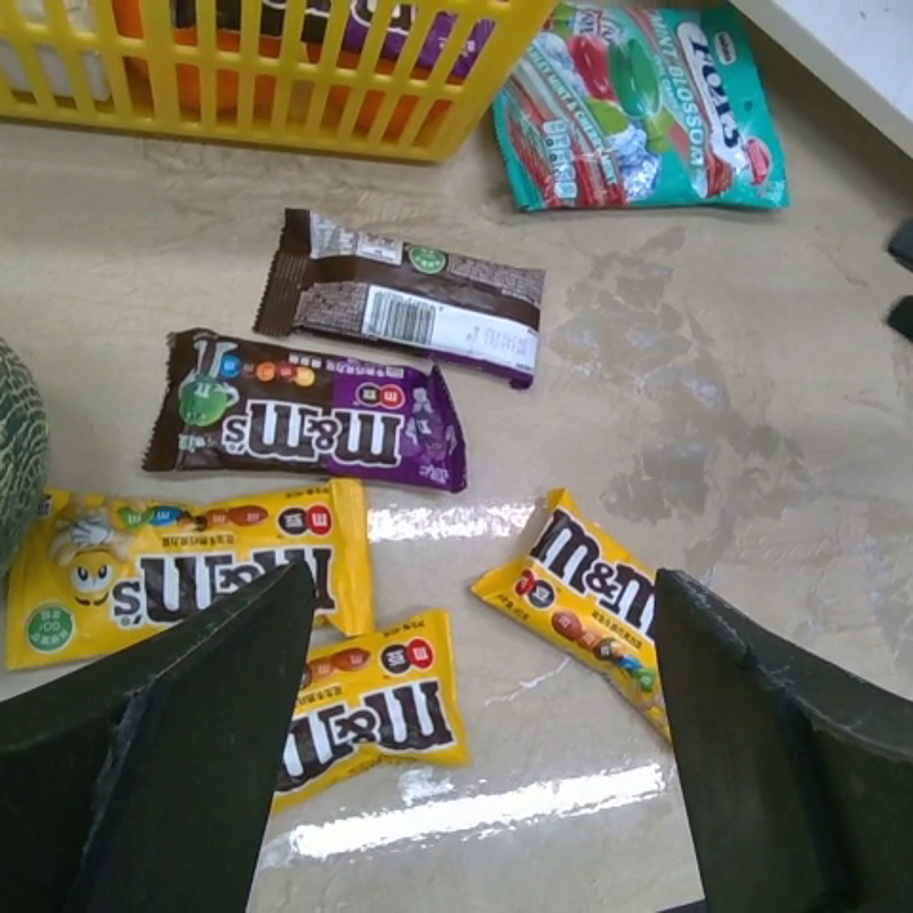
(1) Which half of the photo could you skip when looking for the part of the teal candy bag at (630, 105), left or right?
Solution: left
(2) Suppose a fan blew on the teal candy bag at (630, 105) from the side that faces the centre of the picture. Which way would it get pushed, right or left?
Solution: right
